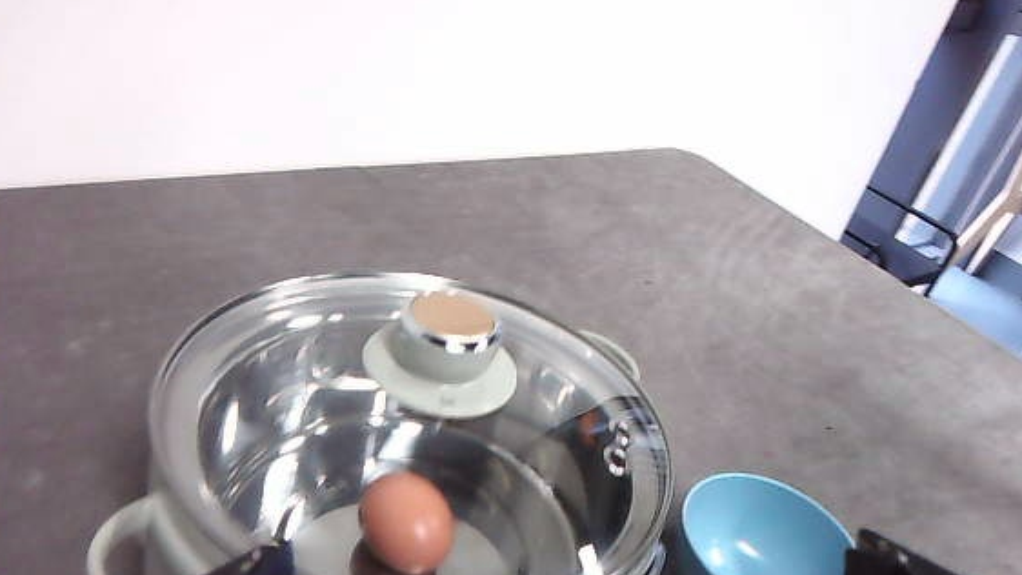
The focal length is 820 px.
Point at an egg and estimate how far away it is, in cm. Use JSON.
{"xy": [404, 512], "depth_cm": 41.6}
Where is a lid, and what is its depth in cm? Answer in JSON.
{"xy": [331, 383], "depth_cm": 44.9}
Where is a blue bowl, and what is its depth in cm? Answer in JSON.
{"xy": [761, 566], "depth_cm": 54.4}
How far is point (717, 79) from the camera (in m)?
1.185
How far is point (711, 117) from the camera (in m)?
1.234
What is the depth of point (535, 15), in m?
0.925
